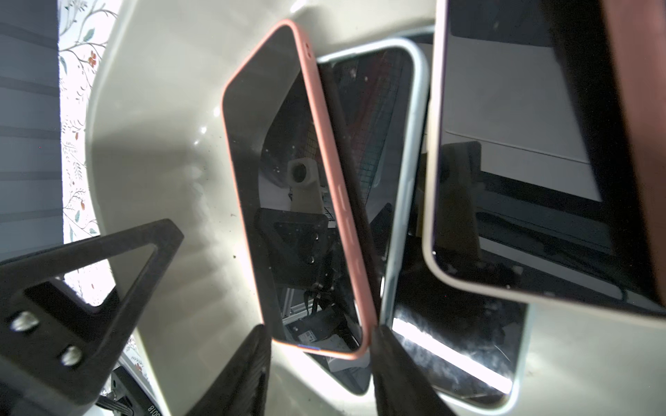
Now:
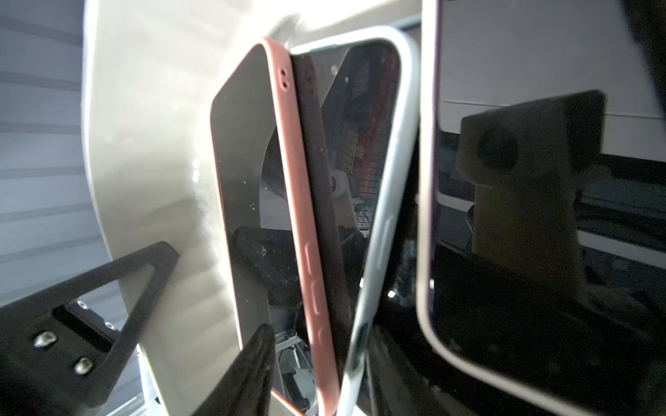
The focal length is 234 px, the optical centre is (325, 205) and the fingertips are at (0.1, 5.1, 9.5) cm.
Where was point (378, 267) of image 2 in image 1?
[403, 222]
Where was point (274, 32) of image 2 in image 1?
[299, 16]
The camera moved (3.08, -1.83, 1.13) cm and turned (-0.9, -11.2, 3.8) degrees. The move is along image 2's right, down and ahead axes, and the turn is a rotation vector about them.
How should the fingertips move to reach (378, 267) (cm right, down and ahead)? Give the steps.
In image 1: (403, 222)
Lens distortion: small
Corrected for the turn = (403, 222) rotated by (0.9, 11.2, -3.8) degrees = (459, 212)
Parallax in x = 459 - 378 = 81 px
Pixels from centre = 459 - 325 = 134 px
Depth = (focal length · move right - pixels from centre · move ahead) / parallax = (234 · 3.08 - 134 · 1.13) / 81 = (720.72 - 151.42) / 81 = 569.3 / 81 = 7.0 cm
Right of the camera = (x - centre x) · depth / focal length = (378 - 325) · 7.0 / 234 = 1.6 cm
Down from the camera = (y - centre y) · depth / focal length = (267 - 205) · 7.0 / 234 = 1.9 cm
Offset = (right, down, depth) - fingertips = (1.6, 1.9, 7.0) - (0.1, 5.1, 9.5) = (1.5, -3.2, -2.5) cm
Between the fingers? no
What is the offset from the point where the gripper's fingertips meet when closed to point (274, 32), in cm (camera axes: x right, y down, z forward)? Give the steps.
In image 1: (299, 16)
Lens distortion: small
Corrected for the turn = (299, 16) rotated by (0.9, 11.2, -3.8) degrees = (332, 12)
Parallax in x = 332 - 274 = 58 px
Pixels from centre = 332 - 325 = 7 px
Depth = (focal length · move right - pixels from centre · move ahead) / parallax = (234 · 3.08 - 7 · 1.13) / 58 = (720.72 - 7.91) / 58 = 712.81 / 58 = 12.3 cm
Right of the camera ≈ -2.7 cm
Down from the camera ≈ -8.5 cm
Offset = (right, down, depth) - fingertips = (-2.7, -8.5, 12.3) - (0.1, 5.1, 9.5) = (-2.8, -13.6, 2.8) cm
Between the fingers? no
